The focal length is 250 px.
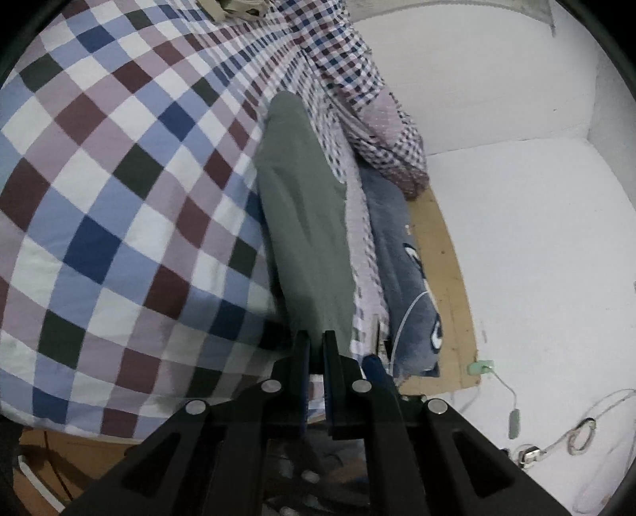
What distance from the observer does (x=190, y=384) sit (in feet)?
0.396

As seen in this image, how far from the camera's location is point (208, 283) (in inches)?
5.40

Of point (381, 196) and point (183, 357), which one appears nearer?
point (183, 357)

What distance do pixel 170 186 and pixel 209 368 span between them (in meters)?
0.109

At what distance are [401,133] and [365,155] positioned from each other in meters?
0.209

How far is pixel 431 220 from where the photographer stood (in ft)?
4.064

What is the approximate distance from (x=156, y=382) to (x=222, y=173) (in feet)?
0.459

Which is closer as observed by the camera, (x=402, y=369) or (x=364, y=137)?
(x=402, y=369)

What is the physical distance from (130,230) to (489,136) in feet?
6.707

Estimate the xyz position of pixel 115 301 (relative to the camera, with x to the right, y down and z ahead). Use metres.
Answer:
(-0.089, 0.012, 0.084)

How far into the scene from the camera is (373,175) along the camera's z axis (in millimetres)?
1122

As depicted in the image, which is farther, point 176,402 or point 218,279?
point 218,279

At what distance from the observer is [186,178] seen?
12.3 centimetres

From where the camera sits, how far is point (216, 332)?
0.462 feet

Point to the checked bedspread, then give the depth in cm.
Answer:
(119,179), 8.3 cm

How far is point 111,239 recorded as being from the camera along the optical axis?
0.082m

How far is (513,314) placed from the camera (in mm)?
926

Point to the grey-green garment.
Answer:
[306, 206]

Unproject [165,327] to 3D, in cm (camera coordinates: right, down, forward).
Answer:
(-7.7, 2.7, 10.9)
